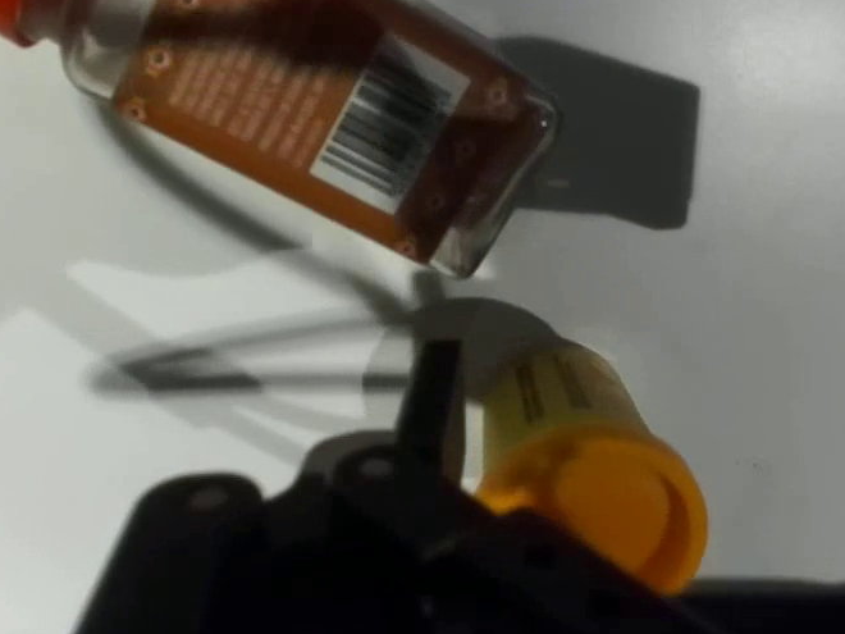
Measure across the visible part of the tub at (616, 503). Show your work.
True size ~ 5.9 cm
Opposite edges: (482, 401), (707, 511)
Apparent size = sqrt((707 - 482)**2 + (511 - 401)**2) = 250 px
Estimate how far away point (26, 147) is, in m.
0.21
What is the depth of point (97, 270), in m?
0.22
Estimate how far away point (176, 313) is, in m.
0.23
